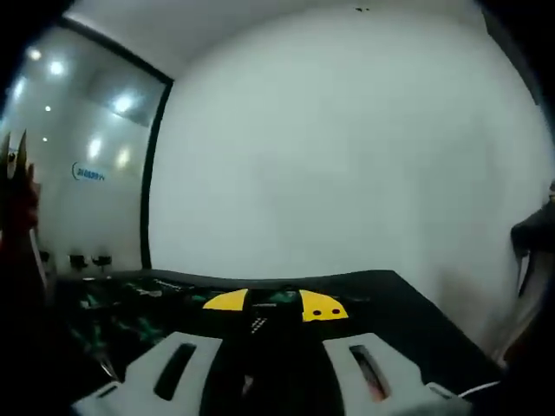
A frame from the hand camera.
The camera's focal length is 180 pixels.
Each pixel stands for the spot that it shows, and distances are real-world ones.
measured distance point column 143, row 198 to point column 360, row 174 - 1209 millimeters
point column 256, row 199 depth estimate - 663 millimeters
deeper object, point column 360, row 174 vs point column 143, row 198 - point column 143, row 198
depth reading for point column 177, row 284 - 434 millimeters
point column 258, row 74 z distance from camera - 740 millimeters
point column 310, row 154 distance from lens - 610 millimeters
